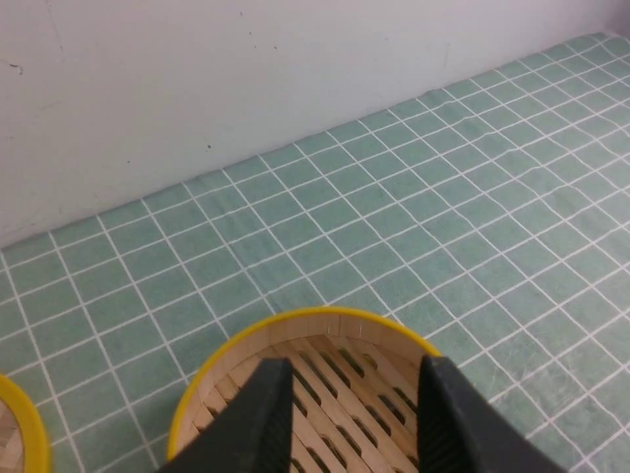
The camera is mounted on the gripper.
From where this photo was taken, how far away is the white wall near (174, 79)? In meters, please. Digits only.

0.588

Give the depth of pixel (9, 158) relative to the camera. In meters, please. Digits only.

0.553

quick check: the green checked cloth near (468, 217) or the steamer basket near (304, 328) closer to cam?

steamer basket

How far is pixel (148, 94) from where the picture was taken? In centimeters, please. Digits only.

58.4

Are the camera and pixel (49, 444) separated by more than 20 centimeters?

yep

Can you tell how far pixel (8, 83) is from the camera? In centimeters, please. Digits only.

50.5

